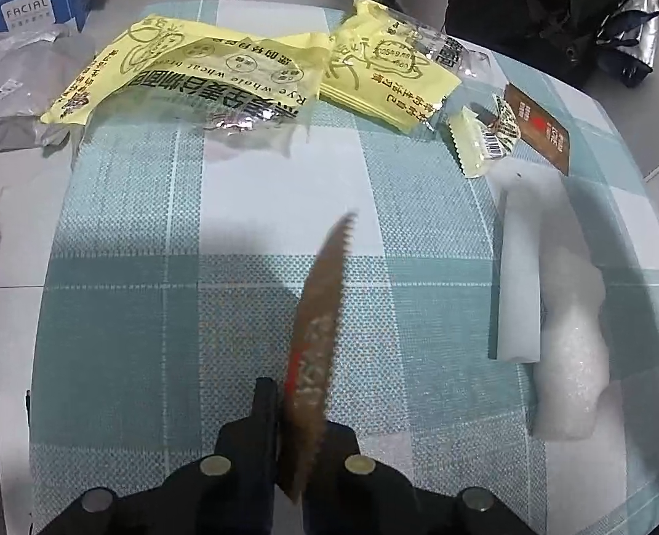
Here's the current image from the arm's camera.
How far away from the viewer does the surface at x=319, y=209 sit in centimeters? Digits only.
16
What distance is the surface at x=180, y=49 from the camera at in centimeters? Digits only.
15
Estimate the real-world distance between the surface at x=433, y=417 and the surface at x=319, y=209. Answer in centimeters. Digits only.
9
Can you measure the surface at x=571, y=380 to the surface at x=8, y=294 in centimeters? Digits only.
72
